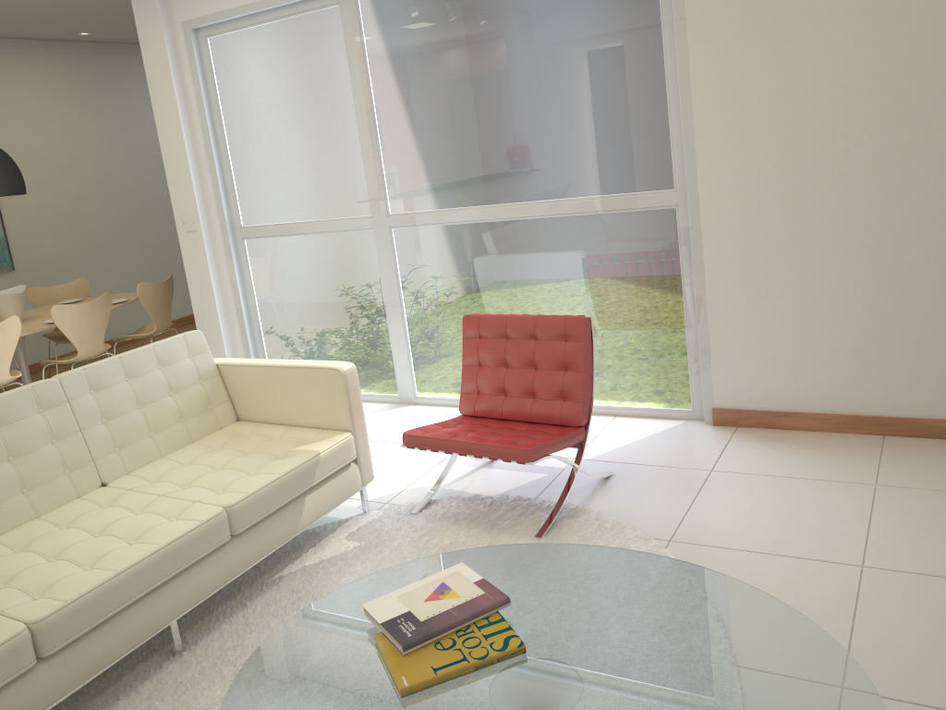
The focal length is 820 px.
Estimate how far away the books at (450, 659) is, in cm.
208.3
